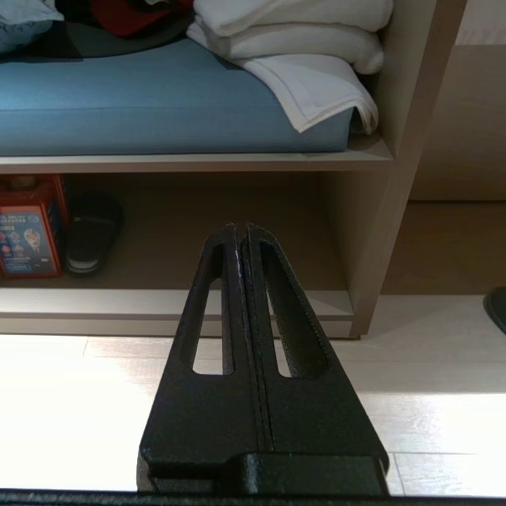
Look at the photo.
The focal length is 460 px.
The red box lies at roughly 97.3 cm from the camera.
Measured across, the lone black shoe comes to 11.4 cm.
